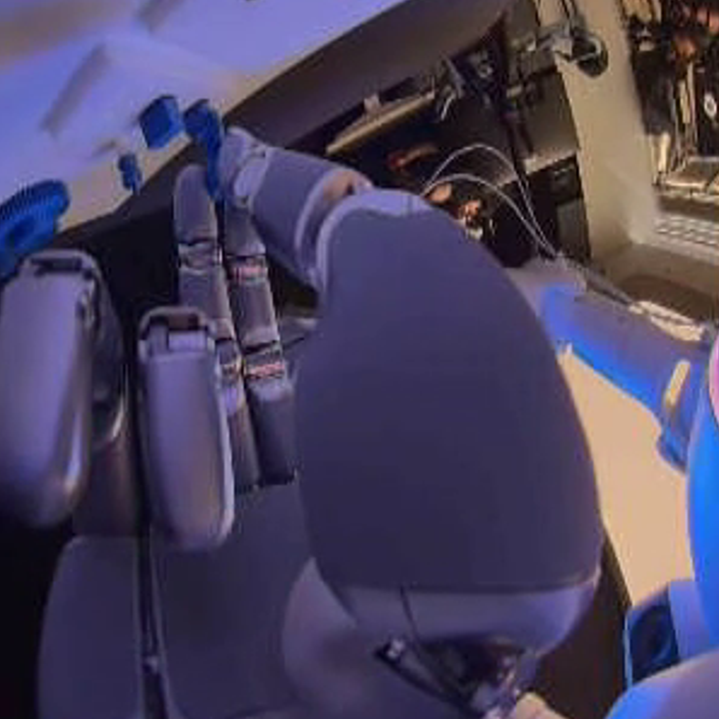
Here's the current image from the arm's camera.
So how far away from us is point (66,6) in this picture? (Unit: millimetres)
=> 44
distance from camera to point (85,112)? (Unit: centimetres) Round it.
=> 9
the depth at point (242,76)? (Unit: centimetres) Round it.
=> 17
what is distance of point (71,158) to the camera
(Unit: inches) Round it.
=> 5
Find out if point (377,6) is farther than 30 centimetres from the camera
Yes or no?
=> no
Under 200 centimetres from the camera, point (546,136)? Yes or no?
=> yes
